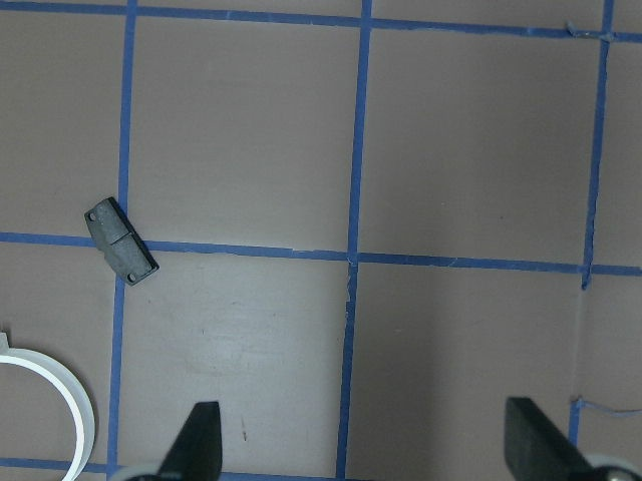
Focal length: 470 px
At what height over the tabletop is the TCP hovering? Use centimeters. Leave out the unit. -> 32.4
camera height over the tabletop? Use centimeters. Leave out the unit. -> 48.2
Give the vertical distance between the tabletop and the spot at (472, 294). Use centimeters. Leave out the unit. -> 0.0
